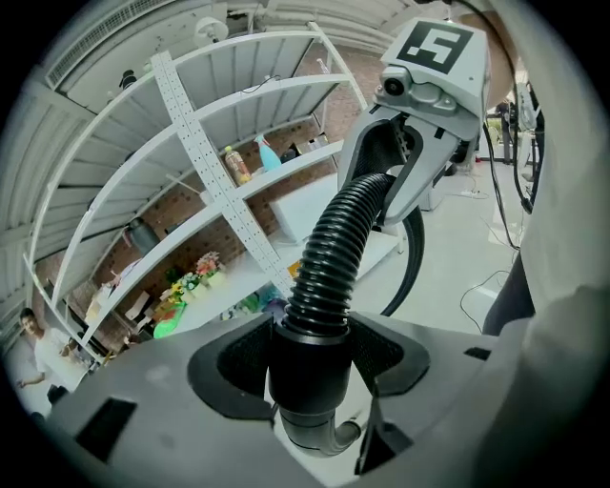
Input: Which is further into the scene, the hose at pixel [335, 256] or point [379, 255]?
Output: Point [379, 255] is deeper.
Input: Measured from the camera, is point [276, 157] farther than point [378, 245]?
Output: nope
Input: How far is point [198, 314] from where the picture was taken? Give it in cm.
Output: I'd estimate 69.9 centimetres.
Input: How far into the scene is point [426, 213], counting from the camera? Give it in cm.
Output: Somewhere near 141.1 centimetres.
